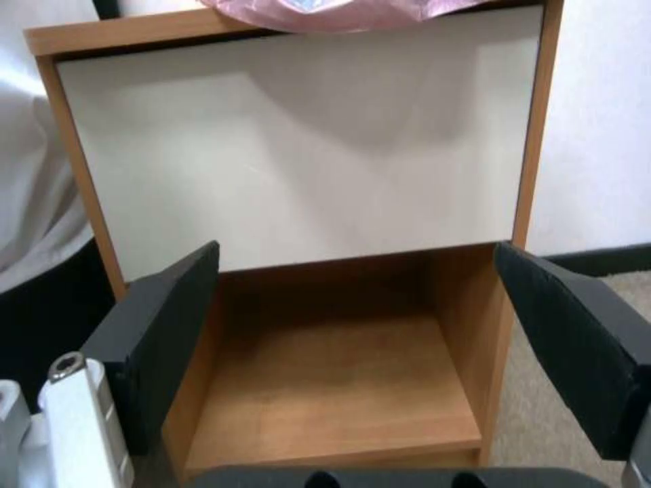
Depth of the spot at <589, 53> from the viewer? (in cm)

approx. 55.7 cm

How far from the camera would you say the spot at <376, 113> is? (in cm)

approx. 25.6 cm

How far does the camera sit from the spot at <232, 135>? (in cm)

approx. 25.9 cm

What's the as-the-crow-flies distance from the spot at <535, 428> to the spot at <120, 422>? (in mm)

approx. 592 mm

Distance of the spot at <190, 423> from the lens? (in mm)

approx. 434 mm

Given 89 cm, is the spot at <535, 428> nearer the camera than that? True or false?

true

